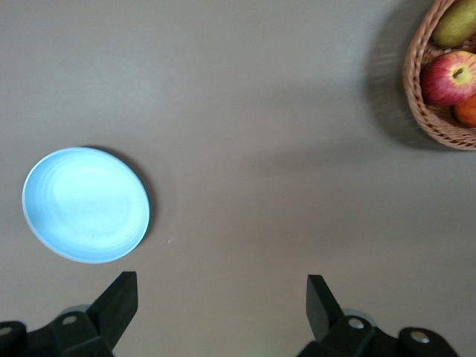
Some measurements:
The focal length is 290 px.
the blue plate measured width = 19.9 cm
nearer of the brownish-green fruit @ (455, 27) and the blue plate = The brownish-green fruit
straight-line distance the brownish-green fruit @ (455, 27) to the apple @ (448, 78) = 6.2 cm
